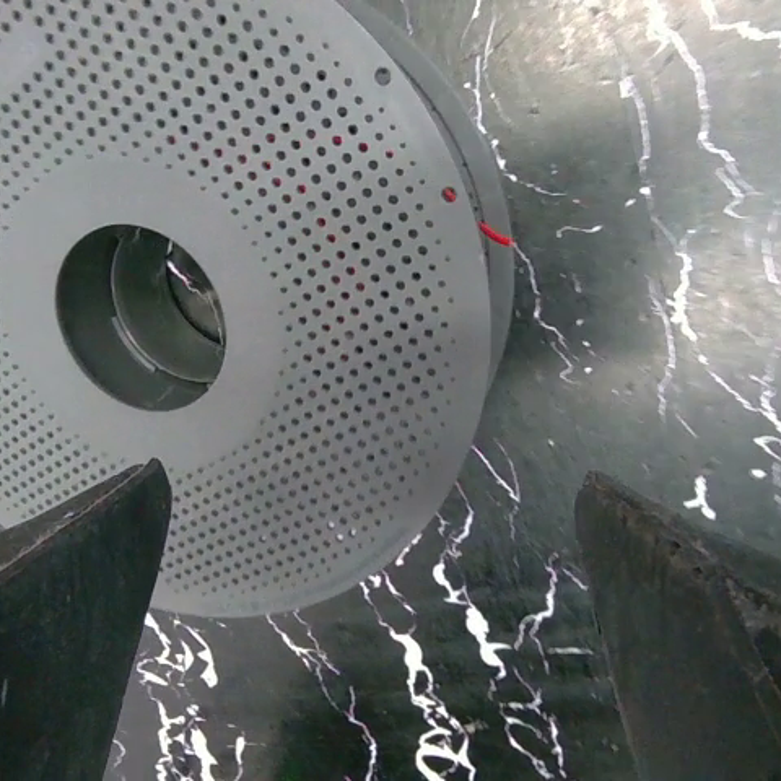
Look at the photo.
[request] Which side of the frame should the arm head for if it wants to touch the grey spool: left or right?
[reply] left
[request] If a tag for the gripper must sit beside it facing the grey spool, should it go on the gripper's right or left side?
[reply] left
